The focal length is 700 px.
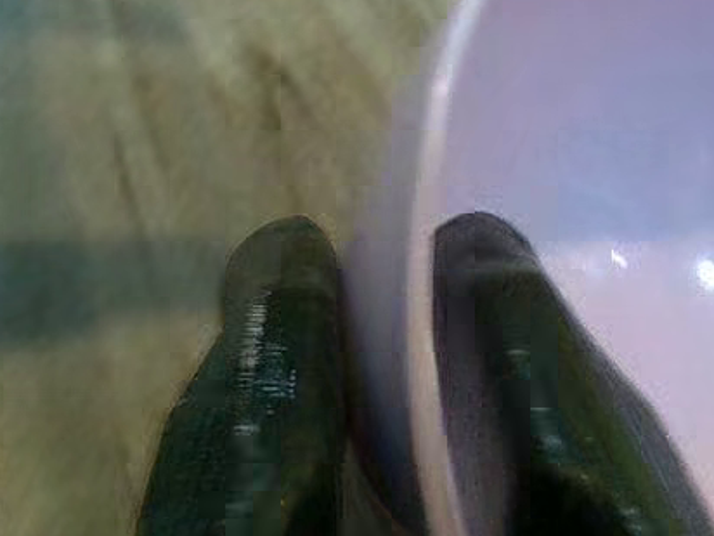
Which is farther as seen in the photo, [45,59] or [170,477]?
[45,59]

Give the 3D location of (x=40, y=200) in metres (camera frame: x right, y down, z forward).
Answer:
(-0.062, -0.013, 0.134)

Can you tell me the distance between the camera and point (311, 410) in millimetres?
63

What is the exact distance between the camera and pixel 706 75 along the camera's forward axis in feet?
0.446

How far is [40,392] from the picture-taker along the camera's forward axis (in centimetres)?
11.6

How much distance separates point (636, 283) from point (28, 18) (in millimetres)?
149

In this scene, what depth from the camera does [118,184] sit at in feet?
0.467

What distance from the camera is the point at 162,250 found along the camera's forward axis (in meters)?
0.138

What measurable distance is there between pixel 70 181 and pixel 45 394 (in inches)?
1.76

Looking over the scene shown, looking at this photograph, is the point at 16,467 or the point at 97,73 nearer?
the point at 16,467

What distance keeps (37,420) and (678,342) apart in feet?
0.405

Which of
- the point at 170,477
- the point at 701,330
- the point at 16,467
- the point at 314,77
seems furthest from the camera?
the point at 314,77

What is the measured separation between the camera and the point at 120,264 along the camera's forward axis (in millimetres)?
133

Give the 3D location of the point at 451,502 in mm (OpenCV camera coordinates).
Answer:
(9, 22, 68)

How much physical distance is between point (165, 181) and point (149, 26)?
0.163 ft

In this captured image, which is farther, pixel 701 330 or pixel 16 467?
pixel 701 330

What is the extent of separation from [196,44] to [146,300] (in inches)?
2.99

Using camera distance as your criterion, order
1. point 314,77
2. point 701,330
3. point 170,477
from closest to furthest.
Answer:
point 170,477 < point 701,330 < point 314,77

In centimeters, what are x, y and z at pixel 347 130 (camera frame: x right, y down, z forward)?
(-0.3, -3.5, 17.7)

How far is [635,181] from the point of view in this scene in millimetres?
143

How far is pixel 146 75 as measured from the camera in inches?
6.35

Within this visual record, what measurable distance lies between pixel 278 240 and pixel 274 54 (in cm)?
11.8

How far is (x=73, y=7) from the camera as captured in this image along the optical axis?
164 millimetres
